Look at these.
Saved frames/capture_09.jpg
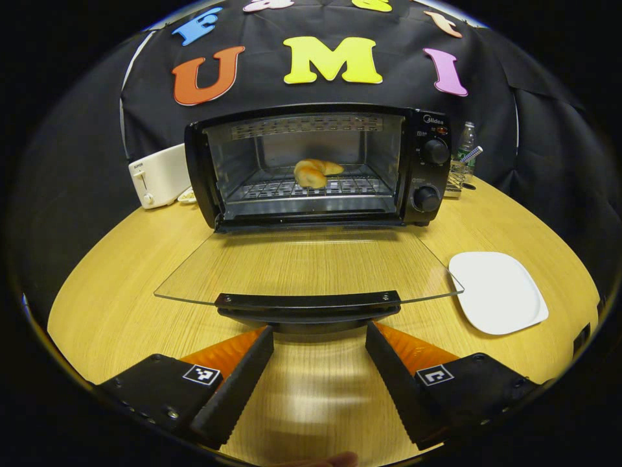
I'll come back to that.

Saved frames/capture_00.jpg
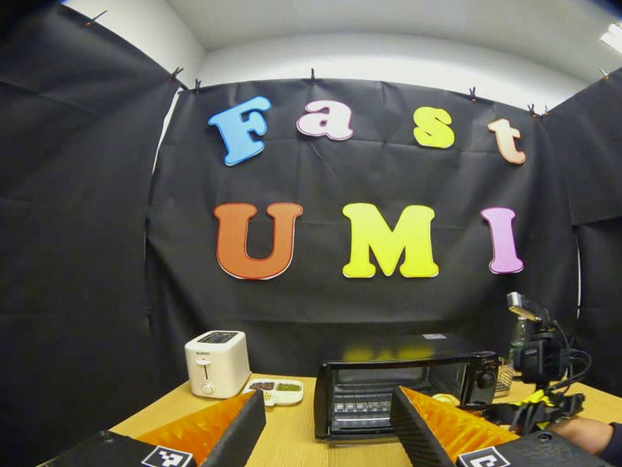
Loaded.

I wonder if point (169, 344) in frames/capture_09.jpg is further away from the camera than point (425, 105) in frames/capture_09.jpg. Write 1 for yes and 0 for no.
0
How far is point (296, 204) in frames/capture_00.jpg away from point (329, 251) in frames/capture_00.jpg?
Somewhere around 23 centimetres.
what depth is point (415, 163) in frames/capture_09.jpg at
Maybe 22 centimetres.
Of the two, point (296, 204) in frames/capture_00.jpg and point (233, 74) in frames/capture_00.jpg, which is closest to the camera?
Point (296, 204) in frames/capture_00.jpg is nearer the lens.
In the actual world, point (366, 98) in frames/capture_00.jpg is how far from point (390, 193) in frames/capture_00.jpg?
They're about 53 centimetres apart.
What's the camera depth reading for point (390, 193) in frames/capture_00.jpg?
102 centimetres from the camera.
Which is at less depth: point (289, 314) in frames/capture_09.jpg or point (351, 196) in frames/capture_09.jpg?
It looks like point (289, 314) in frames/capture_09.jpg is nearer.
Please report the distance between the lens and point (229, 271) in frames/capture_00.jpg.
Roughly 95 centimetres from the viewpoint.
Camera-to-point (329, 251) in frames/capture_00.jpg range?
97 centimetres.
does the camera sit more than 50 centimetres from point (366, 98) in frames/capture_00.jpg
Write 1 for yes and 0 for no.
1
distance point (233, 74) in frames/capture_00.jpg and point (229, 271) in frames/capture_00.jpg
About 115 centimetres apart.
